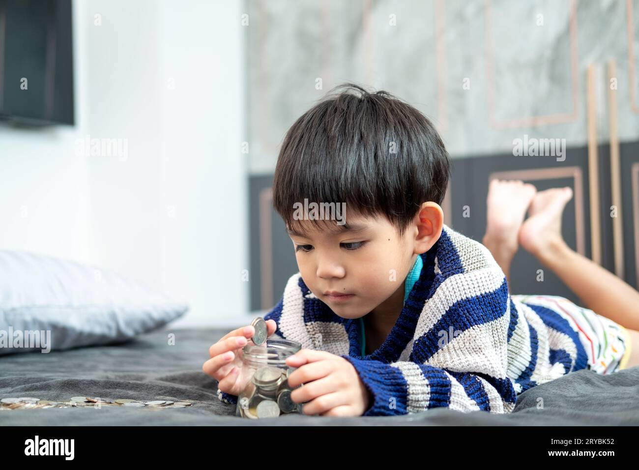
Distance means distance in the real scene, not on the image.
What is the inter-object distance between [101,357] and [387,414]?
799 mm

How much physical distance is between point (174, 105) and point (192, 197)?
406mm

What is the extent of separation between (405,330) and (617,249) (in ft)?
5.73

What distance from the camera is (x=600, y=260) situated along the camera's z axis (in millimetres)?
2385

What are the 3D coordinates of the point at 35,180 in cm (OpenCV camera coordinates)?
(-103, -20, 227)

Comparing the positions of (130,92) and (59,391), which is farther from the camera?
(130,92)

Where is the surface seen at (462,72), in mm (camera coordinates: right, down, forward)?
(597, -681, 2607)

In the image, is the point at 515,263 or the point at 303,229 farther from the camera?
the point at 515,263

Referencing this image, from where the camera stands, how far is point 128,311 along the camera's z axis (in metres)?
1.41

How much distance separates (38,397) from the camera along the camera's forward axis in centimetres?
87

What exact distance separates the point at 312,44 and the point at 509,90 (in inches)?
37.1

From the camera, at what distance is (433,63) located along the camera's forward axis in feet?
8.75

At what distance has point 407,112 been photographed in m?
0.94

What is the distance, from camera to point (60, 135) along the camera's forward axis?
2.41m

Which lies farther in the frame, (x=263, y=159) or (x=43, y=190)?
(x=263, y=159)

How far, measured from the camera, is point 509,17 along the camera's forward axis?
8.26ft

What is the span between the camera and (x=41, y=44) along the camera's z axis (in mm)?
2223

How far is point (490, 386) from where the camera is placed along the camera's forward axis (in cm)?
81

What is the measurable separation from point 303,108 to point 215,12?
597 mm

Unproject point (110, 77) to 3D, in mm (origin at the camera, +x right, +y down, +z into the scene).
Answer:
(-875, -657, 2609)

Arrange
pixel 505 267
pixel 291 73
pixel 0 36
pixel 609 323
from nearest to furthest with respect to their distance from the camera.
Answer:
pixel 609 323
pixel 505 267
pixel 0 36
pixel 291 73

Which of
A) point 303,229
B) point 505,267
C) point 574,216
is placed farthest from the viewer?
point 574,216

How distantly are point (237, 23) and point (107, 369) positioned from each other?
2248 mm
